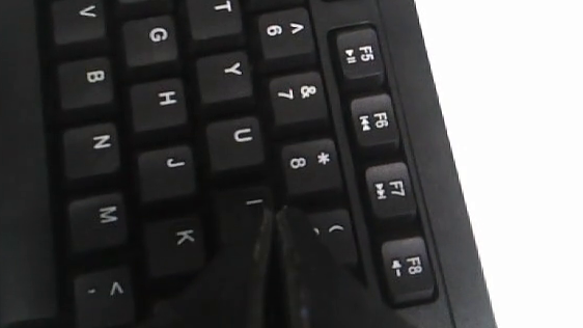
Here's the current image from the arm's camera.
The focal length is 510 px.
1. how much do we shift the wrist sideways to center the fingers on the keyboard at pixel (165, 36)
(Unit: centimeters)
3.0 centimetres left
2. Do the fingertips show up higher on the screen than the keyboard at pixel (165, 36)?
No
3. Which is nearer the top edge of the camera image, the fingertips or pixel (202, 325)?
The fingertips
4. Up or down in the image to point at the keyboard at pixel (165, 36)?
Up
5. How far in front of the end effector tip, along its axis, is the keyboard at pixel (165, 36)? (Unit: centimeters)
4.4 centimetres
